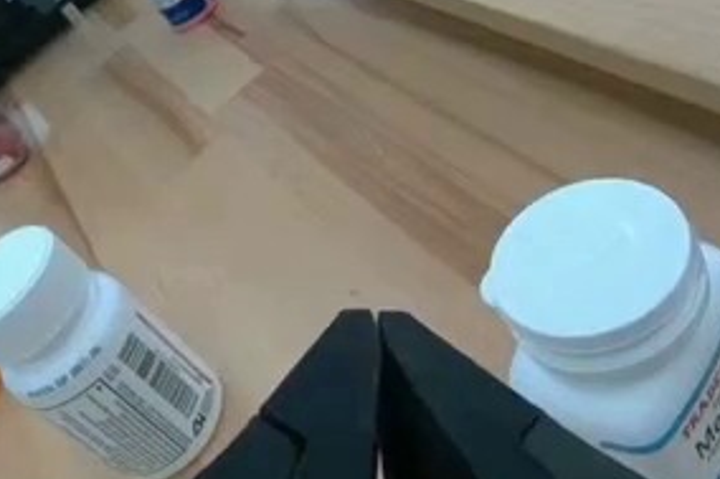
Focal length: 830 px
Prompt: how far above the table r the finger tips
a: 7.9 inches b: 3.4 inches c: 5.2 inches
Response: c

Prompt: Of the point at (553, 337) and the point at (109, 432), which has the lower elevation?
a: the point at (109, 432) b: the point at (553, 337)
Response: a

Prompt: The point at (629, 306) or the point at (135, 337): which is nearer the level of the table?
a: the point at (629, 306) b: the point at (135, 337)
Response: b

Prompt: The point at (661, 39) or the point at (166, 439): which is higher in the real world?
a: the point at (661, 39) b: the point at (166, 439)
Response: a

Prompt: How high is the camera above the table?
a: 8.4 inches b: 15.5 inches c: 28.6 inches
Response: a

